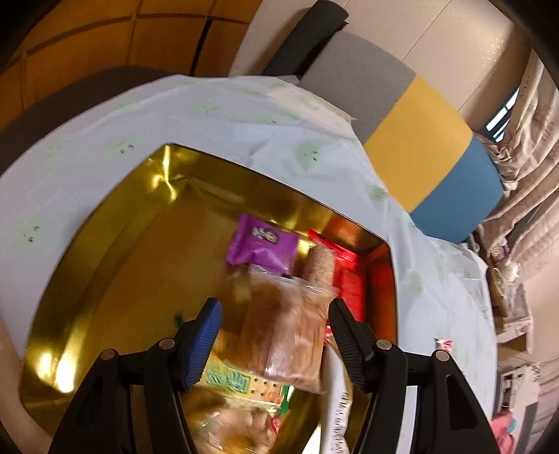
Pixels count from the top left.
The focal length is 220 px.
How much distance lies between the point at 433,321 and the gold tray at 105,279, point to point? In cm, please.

about 46.0 cm

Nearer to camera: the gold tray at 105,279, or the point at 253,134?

the gold tray at 105,279

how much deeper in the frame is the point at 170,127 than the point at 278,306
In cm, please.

about 11.2 cm

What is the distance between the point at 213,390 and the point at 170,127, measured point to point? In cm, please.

about 32.7 cm

